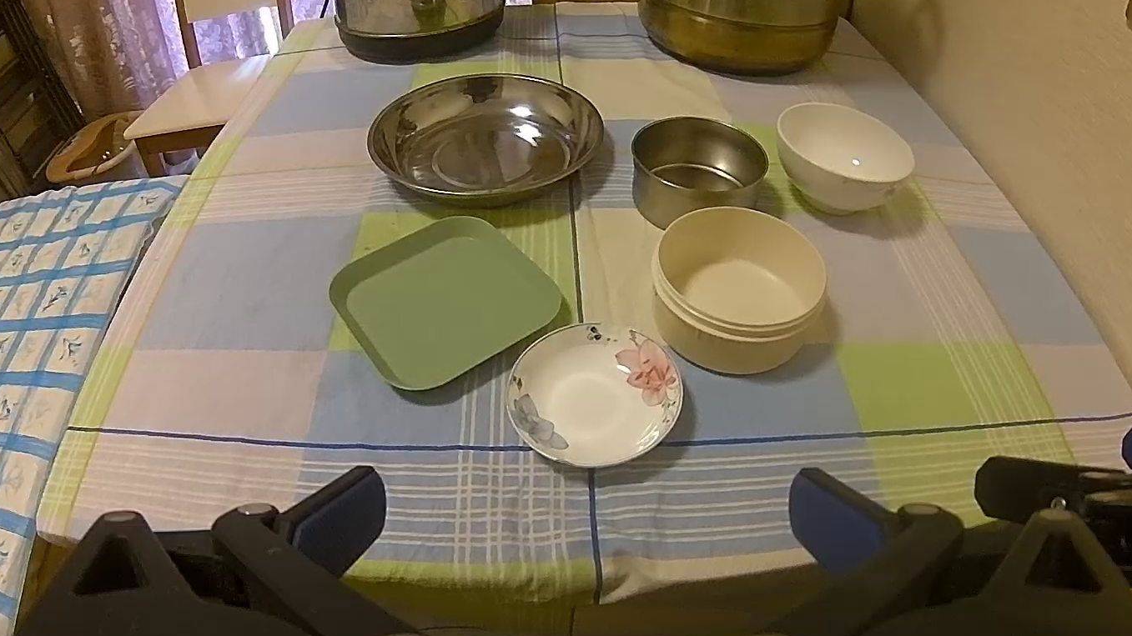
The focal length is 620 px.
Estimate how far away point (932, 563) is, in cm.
7.4
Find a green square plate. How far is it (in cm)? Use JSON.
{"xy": [446, 302], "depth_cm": 43.1}
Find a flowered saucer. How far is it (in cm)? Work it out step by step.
Position in the image: (594, 396)
Endpoints: (507, 383), (682, 410)
Size in pixels = √((682 - 507)² + (410 - 383)²) = 177 px
Physical size ≈ 10.3 cm
Distance from the camera = focal length · physical size / size in pixels = 620 · 10.3 / 177 = 36.1 cm
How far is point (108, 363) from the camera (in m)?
0.38
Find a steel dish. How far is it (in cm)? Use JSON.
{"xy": [485, 140], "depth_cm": 56.0}
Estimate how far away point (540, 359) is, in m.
0.38
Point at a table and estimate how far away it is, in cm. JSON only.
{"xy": [980, 311], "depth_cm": 43.4}
